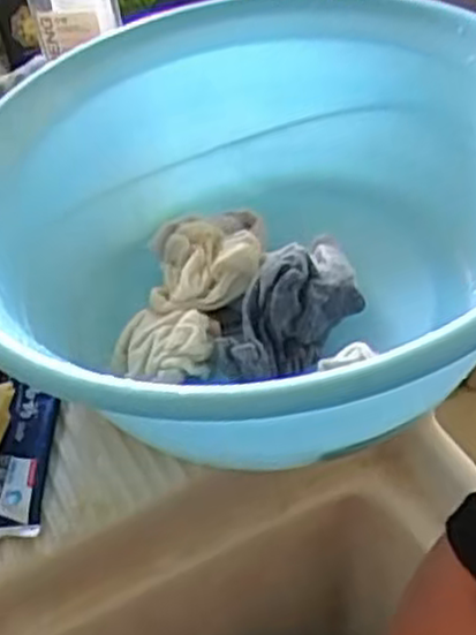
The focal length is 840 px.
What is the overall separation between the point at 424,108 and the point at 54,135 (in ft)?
0.806

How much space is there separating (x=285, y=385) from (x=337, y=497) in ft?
0.681

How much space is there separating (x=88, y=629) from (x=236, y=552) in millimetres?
95

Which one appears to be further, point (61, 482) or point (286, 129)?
point (286, 129)

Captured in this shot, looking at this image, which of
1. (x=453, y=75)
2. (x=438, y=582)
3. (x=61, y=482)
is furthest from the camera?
(x=453, y=75)

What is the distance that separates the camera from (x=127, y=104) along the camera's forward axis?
574 millimetres

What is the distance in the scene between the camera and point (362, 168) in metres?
0.601

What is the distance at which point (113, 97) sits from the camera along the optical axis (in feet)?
1.858

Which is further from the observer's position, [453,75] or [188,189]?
[188,189]

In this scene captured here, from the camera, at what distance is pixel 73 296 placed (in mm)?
541

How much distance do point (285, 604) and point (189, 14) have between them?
39.7 centimetres

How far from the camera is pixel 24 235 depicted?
0.522 m

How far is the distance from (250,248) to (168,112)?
137 millimetres

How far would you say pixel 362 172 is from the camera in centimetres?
60.1

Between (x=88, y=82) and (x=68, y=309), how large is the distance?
15.0 cm

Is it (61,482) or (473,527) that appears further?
(61,482)

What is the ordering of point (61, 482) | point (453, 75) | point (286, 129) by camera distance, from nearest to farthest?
1. point (61, 482)
2. point (453, 75)
3. point (286, 129)

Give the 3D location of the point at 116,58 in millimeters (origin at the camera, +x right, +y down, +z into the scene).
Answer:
(-81, -173, 564)

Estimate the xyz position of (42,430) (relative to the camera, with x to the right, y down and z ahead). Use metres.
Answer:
(-0.114, 0.066, 0.493)

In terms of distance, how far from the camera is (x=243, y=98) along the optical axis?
1.978 ft

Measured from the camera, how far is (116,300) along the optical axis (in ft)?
1.880

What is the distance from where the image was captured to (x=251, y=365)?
48.2 centimetres

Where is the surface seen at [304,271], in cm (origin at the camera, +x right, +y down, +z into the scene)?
(3.8, -2.6, 48.2)
